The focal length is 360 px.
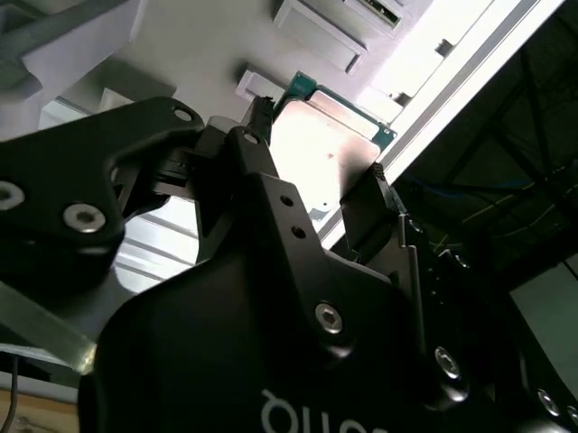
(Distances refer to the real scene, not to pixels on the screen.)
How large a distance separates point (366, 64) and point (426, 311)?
185 millimetres

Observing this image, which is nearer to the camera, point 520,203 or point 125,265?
point 125,265

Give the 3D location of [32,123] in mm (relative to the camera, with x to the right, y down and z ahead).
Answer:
(-81, -30, 114)

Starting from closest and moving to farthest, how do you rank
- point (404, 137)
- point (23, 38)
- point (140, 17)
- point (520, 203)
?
point (23, 38)
point (140, 17)
point (404, 137)
point (520, 203)

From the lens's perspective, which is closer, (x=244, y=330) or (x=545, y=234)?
(x=244, y=330)

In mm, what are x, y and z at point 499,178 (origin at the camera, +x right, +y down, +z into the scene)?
(740, -129, 1235)

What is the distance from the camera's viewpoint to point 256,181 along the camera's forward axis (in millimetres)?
91

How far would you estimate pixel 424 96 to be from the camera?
0.817 ft

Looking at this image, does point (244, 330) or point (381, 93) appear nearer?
point (244, 330)

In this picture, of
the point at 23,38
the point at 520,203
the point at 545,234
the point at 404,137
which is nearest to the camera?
the point at 23,38

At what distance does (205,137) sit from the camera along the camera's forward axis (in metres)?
0.112

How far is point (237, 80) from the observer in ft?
0.772

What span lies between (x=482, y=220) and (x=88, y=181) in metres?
1.539

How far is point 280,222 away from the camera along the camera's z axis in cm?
8.2

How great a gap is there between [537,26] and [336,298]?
9.61 inches

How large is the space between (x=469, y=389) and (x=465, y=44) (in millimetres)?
224

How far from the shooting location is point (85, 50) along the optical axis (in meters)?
0.151

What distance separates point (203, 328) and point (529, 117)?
131.8 centimetres

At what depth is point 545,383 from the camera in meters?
0.092

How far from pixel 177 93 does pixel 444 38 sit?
17.7 cm

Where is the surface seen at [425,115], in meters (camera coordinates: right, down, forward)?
(0.101, -0.073, 0.258)

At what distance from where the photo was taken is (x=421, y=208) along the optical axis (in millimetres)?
1330

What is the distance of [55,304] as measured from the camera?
0.060 m
